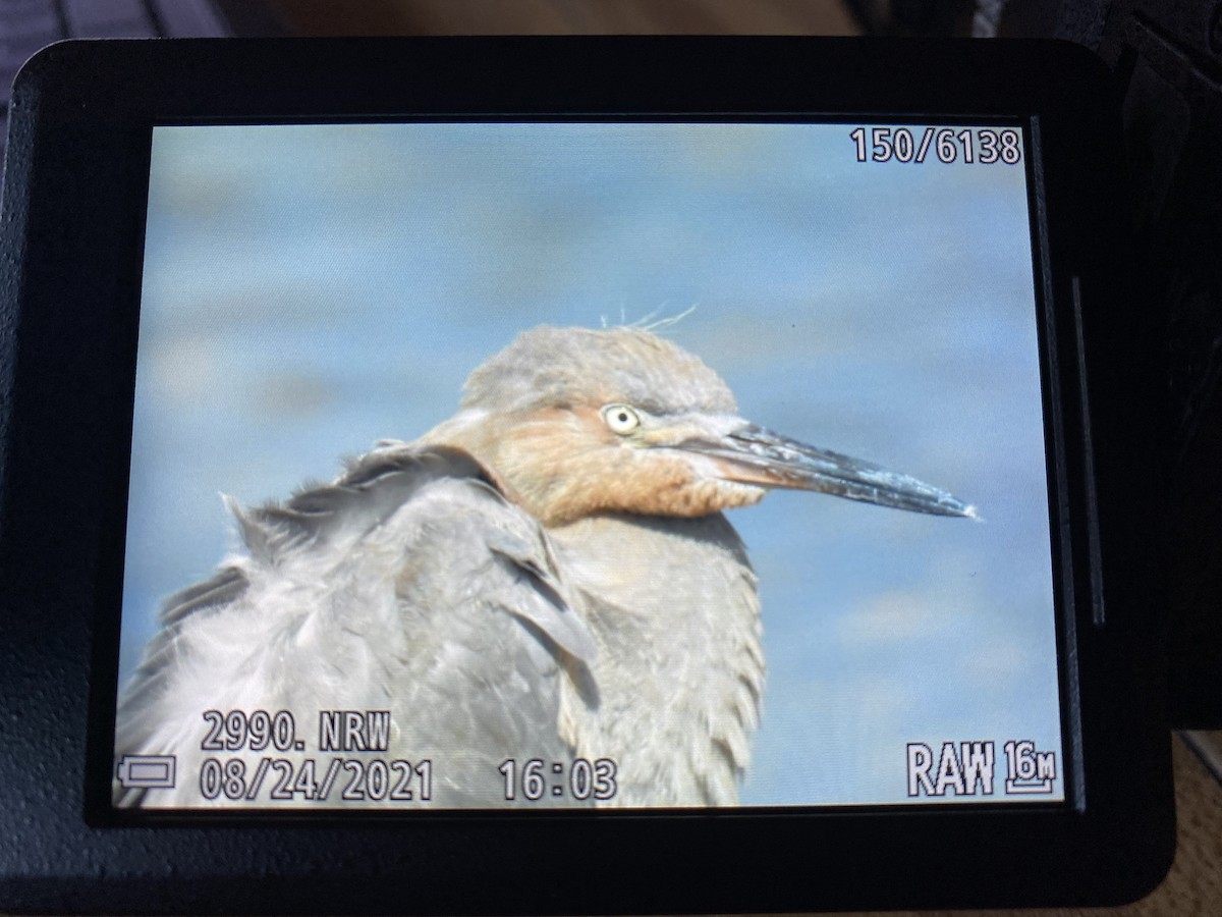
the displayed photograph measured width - 65 millimeters
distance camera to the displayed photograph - 121 millimeters
